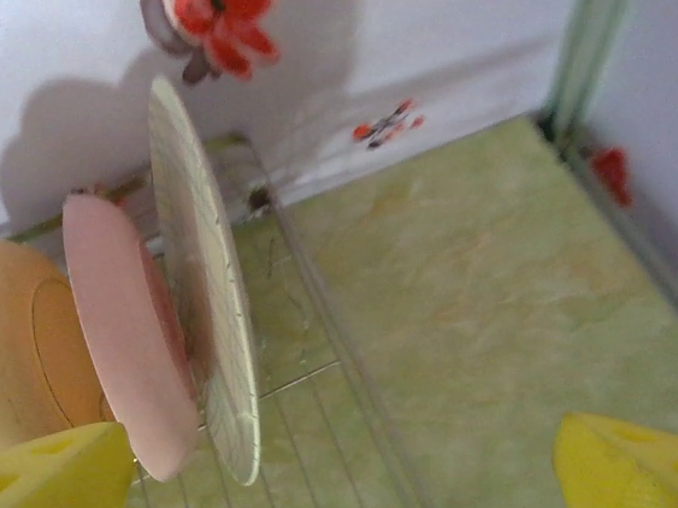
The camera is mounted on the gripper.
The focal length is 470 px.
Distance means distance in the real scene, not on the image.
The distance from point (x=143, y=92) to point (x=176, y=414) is 22.3 cm.
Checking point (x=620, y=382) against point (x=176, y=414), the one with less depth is point (x=176, y=414).
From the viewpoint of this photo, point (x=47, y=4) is 26.9 cm away.
